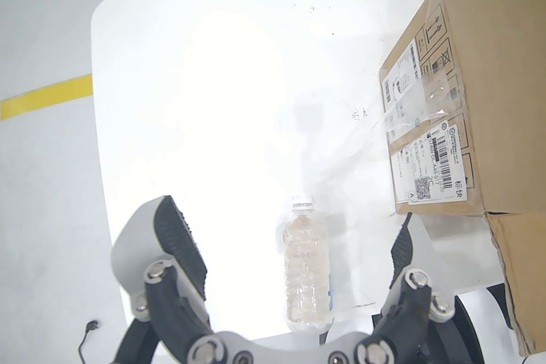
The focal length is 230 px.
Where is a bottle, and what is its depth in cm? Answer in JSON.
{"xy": [304, 235], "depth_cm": 28.7}
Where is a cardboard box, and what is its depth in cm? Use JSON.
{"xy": [501, 26], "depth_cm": 14.3}
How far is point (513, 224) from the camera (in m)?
0.178
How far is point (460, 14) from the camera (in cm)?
17.8
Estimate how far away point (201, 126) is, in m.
0.343
